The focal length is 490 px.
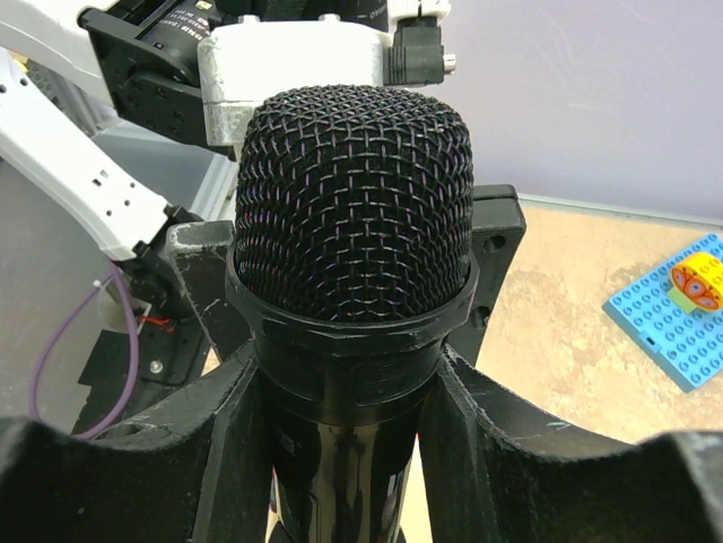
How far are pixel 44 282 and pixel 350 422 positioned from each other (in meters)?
0.631

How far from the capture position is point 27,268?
0.604 metres

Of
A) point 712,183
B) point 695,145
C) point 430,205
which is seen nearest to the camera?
point 430,205

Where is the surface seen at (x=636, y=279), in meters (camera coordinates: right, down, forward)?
(0.333, 0.010, 0.596)

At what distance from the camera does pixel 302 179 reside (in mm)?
76

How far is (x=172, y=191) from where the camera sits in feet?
2.246

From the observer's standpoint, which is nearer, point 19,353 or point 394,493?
point 394,493

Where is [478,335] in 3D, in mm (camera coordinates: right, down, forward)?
(46, 25, 195)

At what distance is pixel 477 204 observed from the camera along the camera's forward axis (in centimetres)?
16.7

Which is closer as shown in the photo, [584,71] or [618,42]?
[618,42]

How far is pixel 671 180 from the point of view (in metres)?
0.681

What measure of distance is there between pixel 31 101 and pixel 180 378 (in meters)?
0.299

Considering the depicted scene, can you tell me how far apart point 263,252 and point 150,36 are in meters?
0.196

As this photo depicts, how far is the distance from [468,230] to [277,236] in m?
0.033

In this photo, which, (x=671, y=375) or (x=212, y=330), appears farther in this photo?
(x=671, y=375)

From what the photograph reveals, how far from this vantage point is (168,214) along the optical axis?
46.1cm

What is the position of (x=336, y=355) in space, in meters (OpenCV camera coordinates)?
(-0.004, 0.014, 0.082)

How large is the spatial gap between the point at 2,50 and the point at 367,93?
1.327 ft

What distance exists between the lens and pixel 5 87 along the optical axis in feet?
1.176

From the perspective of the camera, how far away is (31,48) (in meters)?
0.260

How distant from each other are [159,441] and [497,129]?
66.6 centimetres

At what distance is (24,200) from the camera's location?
663 mm

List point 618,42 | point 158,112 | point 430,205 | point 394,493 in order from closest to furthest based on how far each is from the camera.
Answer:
1. point 430,205
2. point 394,493
3. point 158,112
4. point 618,42
